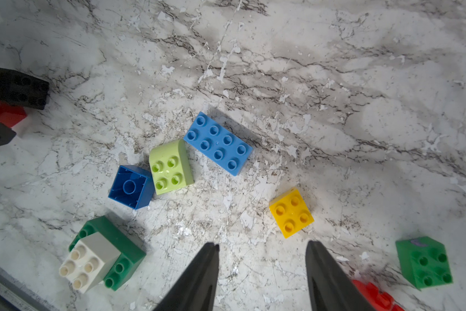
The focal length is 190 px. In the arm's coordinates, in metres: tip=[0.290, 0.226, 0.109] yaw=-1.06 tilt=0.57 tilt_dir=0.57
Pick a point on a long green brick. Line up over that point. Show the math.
Long green brick: at (130, 258)
Spot straight below the gripper: (262, 210)
Gap right in the image ≈ -0.131 m
Gap up in the image ≈ -0.043 m
Image right, in the arm's axes = (cos(yaw), sin(yaw)) = (cos(-1.06), sin(-1.06)) = (0.489, -0.872)
Image up, in the arm's axes = (-sin(yaw), cos(yaw)) = (0.872, 0.489)
Move = gap right × image right + gap up × image up = -0.131 × (0.489, -0.872) + (-0.043) × (0.872, 0.489) = (-0.102, 0.093) m
New position = tip + move = (0.290, 0.226) + (-0.102, 0.093) = (0.188, 0.319) m
Distance to move = √((-0.102)² + 0.093²) = 0.138 m
Already lined up (within 0.02 m)? 0.138 ≥ 0.02, so no
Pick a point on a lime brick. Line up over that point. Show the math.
Lime brick: at (169, 160)
Spot straight below the gripper: (262, 210)
Gap right in the image ≈ -0.092 m
Gap up in the image ≈ 0.047 m
Image right, in the arm's axes = (cos(yaw), sin(yaw)) = (cos(-1.06), sin(-1.06)) = (0.489, -0.872)
Image up, in the arm's axes = (-sin(yaw), cos(yaw)) = (0.872, 0.489)
Move = gap right × image right + gap up × image up = -0.092 × (0.489, -0.872) + 0.047 × (0.872, 0.489) = (-0.004, 0.103) m
New position = tip + move = (0.290, 0.226) + (-0.004, 0.103) = (0.286, 0.329) m
Distance to move = √((-0.004)² + 0.103²) = 0.103 m
Already lined up (within 0.02 m)? 0.103 ≥ 0.02, so no
